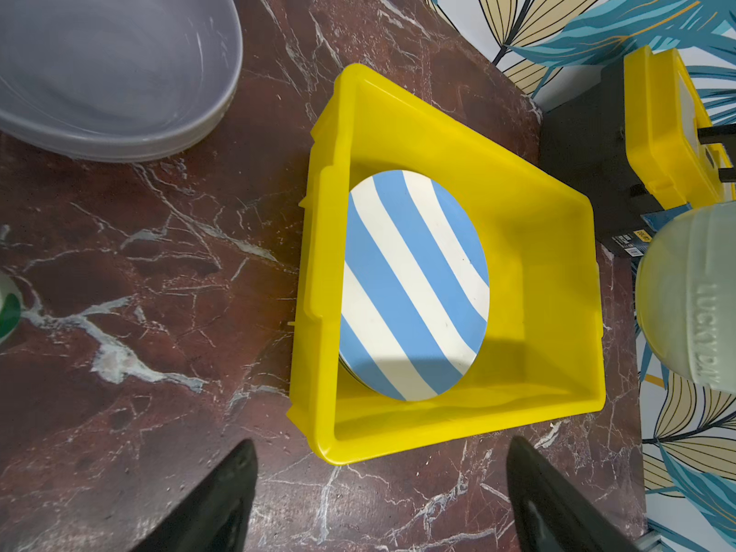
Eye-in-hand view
Swinging the camera right or left would put the yellow plastic bin at column 534, row 378 closer to the centre of view. Which is it? Answer in JSON. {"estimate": "right"}
Want the yellow plastic bin at column 534, row 378 closer to the image centre? Push it from which side, left or right? Answer in JSON. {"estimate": "right"}
